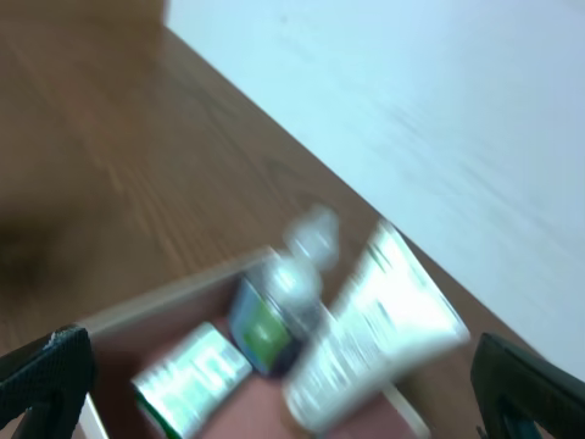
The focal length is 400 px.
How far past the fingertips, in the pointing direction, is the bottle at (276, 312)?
187 mm from the fingertips.
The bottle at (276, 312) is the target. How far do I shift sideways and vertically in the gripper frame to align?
Shift 2 mm left and 131 mm down.
